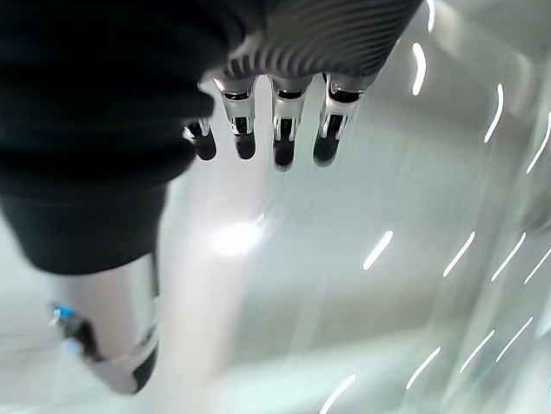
Question: Say whether the point at <366, 79> sits closer to the lens than the point at <125, 197> does.
Answer: no

Question: Of the point at <221, 90> and the point at <197, 61>, which one is farther from the camera?
Answer: That would be the point at <221, 90>.

Question: Camera distance of the point at <202, 100> in cm?
Answer: Estimated at 6.5 cm.

Question: I'd like the distance from the camera to the point at <44, 256>. Report lengths in cm.
Answer: Roughly 5.5 cm from the viewpoint.

